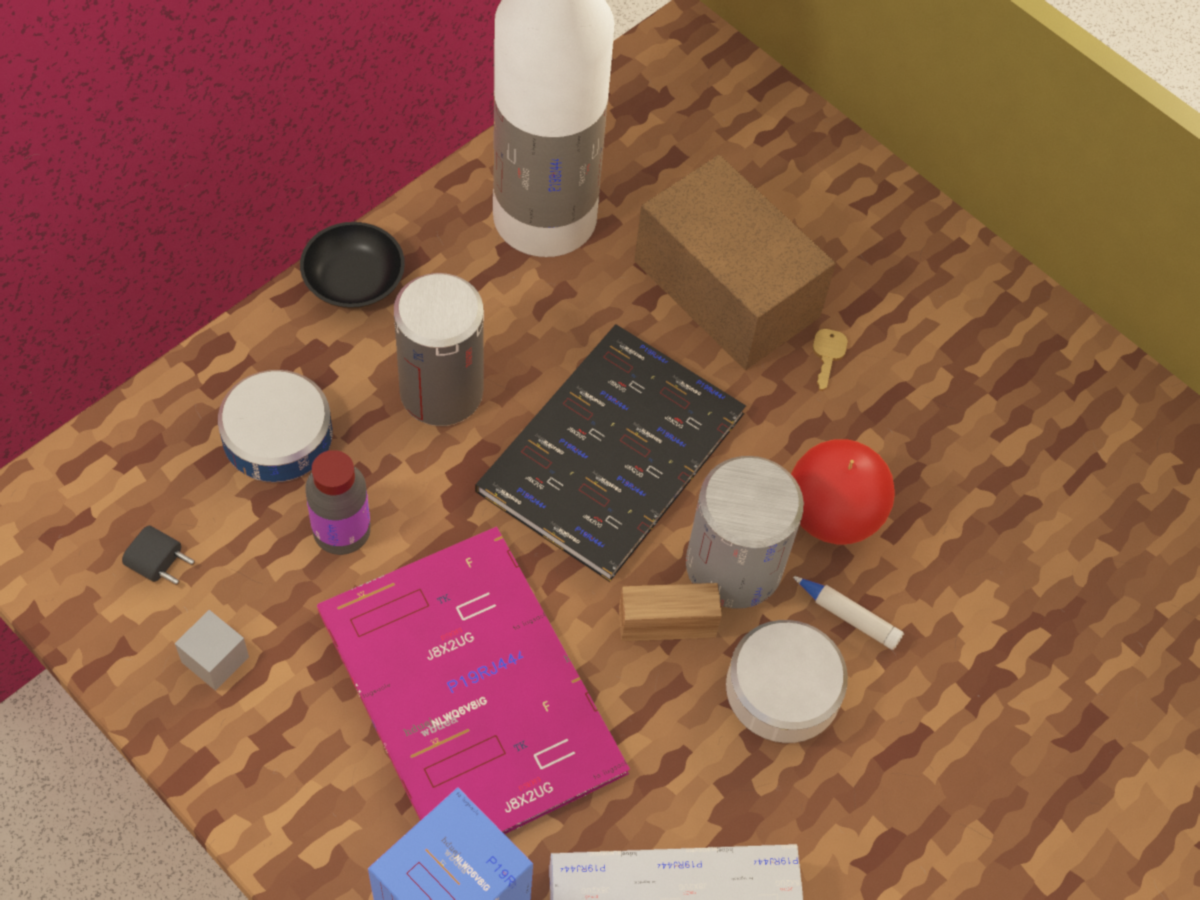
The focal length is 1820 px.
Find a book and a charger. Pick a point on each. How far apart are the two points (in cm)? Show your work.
Book: at (611, 451), depth ≈ 141.3 cm
Charger: at (154, 554), depth ≈ 134.1 cm
Offset across the image ≈ 34.6 cm
Depth offset = 141.3 − 134.1 = 7.2 cm
Total distance = √(offset across the image² + depth offset²) = √(34.6² + 7.2²) = 35.3 cm
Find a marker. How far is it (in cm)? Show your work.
Location: (853, 613)
Edges: (794, 577), (898, 641)
Apparent size = √((898 − 794)² + (641 − 577)²) = 122 px
Physical size ≈ 9.1 cm
Depth = focal length × physical size / apparent size = 1820 × 9.1 / 122 = 135.8 cm
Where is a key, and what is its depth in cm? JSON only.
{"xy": [828, 352], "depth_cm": 148.2}
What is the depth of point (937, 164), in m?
1.558
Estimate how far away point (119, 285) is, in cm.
173.3
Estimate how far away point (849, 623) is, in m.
1.366
